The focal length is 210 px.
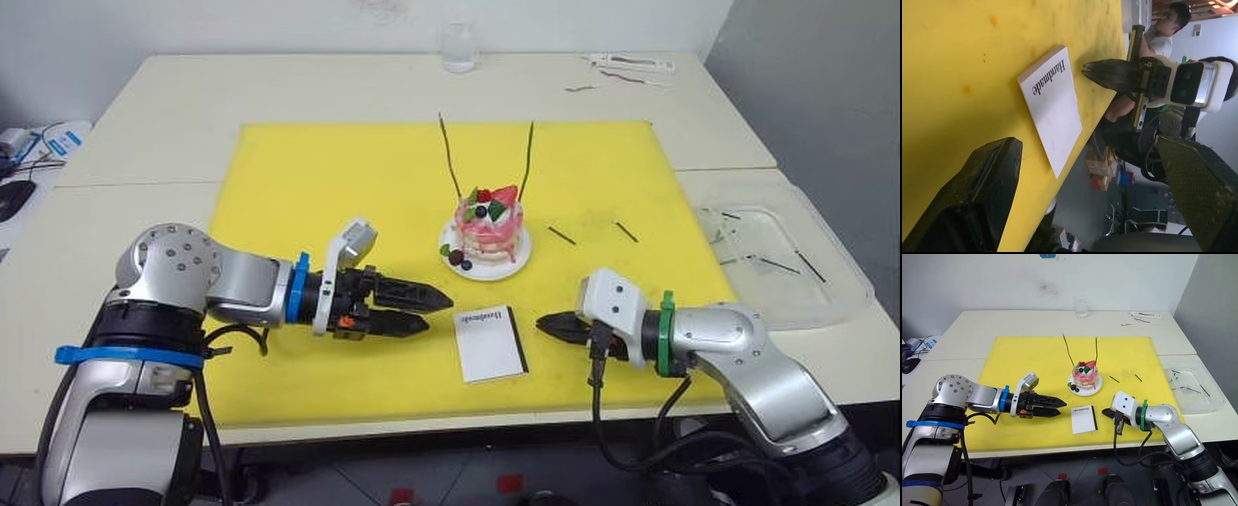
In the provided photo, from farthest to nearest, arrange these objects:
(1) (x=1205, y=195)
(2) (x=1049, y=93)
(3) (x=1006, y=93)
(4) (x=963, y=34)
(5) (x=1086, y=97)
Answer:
1. (5) (x=1086, y=97)
2. (2) (x=1049, y=93)
3. (3) (x=1006, y=93)
4. (4) (x=963, y=34)
5. (1) (x=1205, y=195)

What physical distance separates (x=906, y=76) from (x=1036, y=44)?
9.0 cm

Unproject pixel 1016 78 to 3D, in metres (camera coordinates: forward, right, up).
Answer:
(0.129, -0.034, 0.029)

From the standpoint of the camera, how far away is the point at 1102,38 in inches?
11.55

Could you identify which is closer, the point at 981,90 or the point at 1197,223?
the point at 1197,223

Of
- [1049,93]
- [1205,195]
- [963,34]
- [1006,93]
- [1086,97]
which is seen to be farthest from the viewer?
[1086,97]

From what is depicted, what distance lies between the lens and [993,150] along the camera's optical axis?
0.078 m

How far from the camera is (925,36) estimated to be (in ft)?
0.261

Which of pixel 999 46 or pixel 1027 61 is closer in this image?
pixel 999 46

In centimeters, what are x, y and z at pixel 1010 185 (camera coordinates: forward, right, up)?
(8.0, -2.4, -2.3)

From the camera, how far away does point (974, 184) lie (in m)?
0.062

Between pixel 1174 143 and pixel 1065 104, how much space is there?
0.360 feet

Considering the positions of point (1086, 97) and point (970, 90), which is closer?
point (970, 90)

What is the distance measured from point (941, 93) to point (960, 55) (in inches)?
0.80

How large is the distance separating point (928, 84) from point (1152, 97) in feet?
0.711

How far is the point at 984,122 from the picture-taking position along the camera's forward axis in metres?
0.108

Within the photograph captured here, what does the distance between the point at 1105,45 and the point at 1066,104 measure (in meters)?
0.169

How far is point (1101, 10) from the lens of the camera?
0.285 m

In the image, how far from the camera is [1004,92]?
120 mm

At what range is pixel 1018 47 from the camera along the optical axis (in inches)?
5.11

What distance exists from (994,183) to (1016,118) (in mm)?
70

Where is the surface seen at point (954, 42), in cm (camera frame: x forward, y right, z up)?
(9.1, -5.2, 3.7)

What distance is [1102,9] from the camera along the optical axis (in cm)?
28.7
